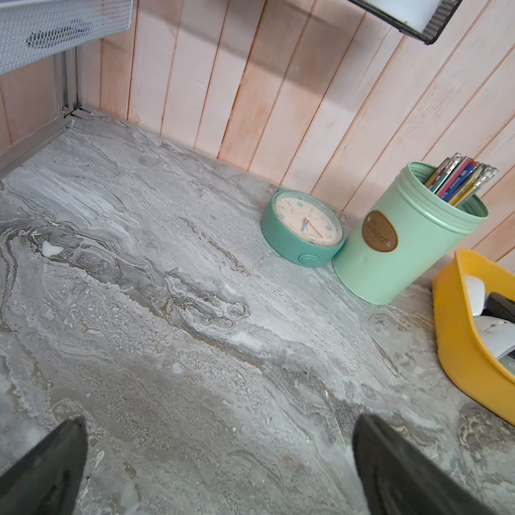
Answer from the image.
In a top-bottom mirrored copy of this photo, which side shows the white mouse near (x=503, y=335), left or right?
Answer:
right
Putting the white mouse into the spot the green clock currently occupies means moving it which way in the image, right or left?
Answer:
left
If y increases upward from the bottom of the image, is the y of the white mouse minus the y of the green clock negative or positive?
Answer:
negative
